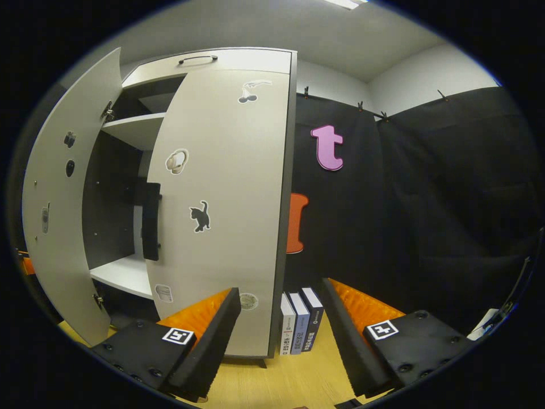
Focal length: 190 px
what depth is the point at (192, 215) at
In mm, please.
Approximately 289 mm.
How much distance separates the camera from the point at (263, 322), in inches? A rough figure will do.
Approximately 12 in.
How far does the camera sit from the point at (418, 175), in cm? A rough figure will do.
Approximately 72 cm.
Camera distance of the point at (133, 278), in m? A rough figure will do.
Approximately 0.34 m.
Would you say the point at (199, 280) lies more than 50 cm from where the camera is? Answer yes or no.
No.
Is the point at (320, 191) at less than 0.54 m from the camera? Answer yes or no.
No.
